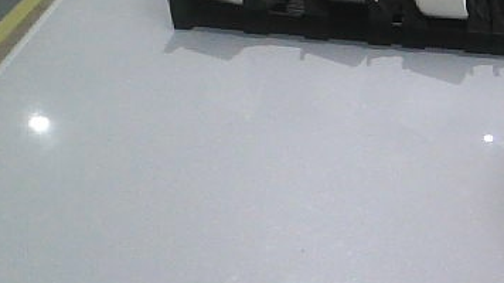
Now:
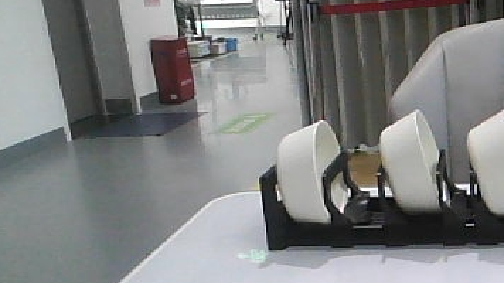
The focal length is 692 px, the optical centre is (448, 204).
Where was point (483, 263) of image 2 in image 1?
[407, 73]
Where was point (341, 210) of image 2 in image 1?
out of view
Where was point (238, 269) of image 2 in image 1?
[140, 51]
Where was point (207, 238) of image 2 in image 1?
[102, 1]
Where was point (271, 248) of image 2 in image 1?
[176, 26]
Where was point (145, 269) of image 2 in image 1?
[33, 40]
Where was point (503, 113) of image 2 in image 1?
out of view
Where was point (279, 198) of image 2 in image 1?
out of view
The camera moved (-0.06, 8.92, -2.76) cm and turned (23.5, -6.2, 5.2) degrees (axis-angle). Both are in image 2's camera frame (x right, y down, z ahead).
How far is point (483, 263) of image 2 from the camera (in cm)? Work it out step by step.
In image 1: (407, 73)
Lens distortion: small
Without the rotation = (407, 73) rotated by (-23.5, 6.2, -5.2) degrees = (484, 362)
Parallax in y = 362 - 263 = 99 px
Pixels from centre = 362 - 204 = 158 px
Depth = (focal length × move down - pixels from centre × move ahead) / parallax = (692 × 8.92 - 158 × (-2.76)) / 99 = (6172.64 - (-436.08)) / 99 = 6608.72 / 99 = 66.8 cm
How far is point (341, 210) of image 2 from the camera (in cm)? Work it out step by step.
In image 1: out of view, so can't triangulate
Depth by eye ≈ 76.6 cm
